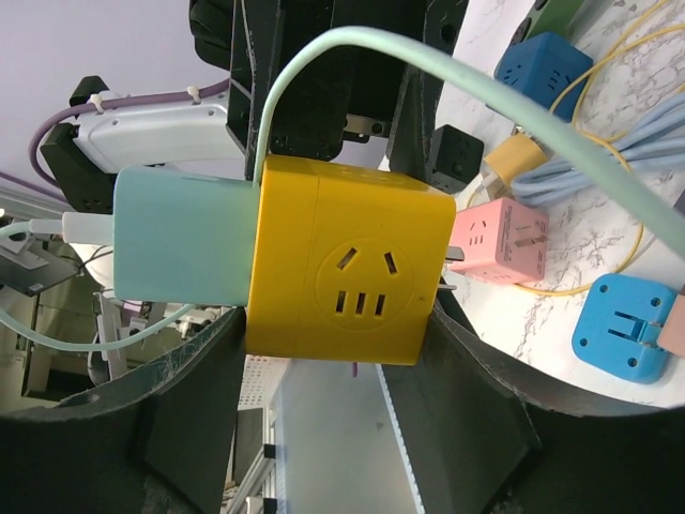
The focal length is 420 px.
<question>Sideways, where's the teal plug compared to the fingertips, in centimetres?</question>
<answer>4.5 left</answer>
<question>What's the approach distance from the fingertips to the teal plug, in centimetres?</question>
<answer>0.7</answer>
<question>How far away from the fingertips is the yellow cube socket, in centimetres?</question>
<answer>3.8</answer>
